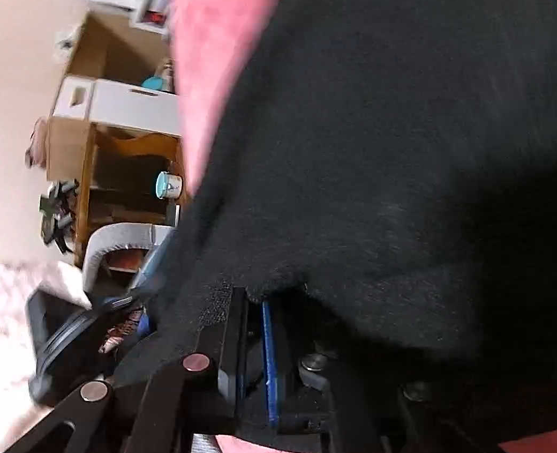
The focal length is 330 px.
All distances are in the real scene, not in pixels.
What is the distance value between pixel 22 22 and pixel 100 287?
5.751 feet

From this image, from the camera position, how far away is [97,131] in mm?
1197

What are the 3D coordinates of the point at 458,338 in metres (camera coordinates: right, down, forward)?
(0.056, 0.035, 0.088)

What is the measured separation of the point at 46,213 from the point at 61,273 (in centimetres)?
43.1

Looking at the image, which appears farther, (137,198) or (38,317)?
(137,198)

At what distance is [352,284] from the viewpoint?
0.114 metres

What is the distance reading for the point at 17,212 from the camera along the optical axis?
1282 millimetres

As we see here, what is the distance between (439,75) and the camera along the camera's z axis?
95mm

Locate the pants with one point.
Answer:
[449, 103]

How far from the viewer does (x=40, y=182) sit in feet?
4.611

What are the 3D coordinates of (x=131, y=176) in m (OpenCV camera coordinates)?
(-0.659, -0.221, 1.381)

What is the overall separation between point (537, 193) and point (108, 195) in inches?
62.70

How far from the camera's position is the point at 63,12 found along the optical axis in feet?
4.513

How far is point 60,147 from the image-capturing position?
1256mm

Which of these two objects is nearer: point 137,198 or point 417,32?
point 417,32

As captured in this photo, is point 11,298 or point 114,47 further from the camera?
point 114,47

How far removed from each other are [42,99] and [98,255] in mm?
1416

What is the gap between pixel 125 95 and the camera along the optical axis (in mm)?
1342
